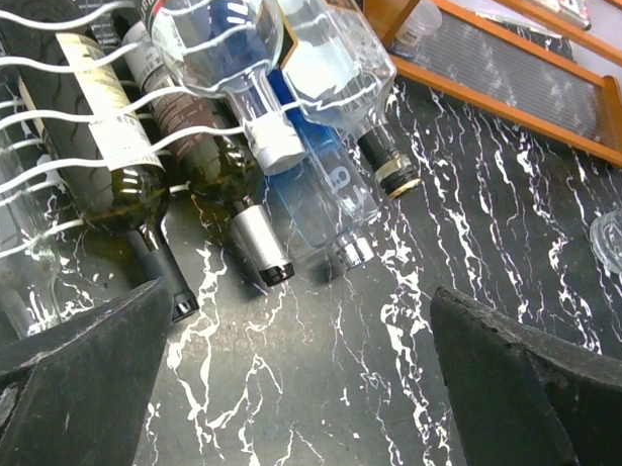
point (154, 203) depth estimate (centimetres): 33.9
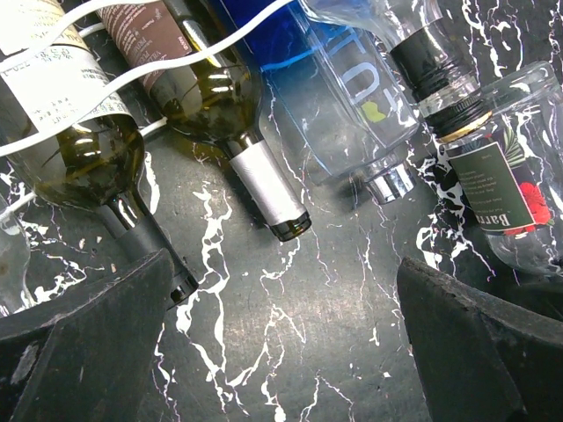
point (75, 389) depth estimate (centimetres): 8.4
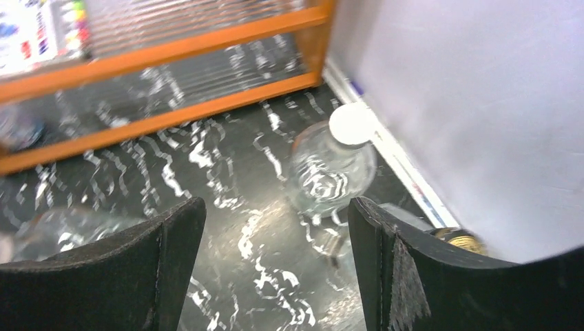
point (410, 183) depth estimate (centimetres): 45.5
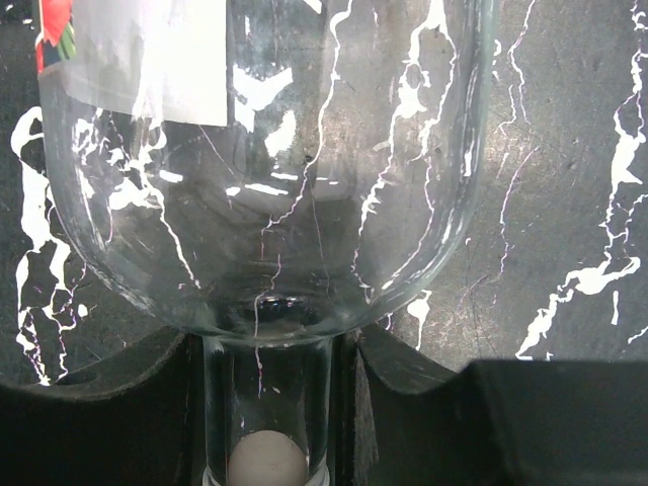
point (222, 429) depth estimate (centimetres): 10.4
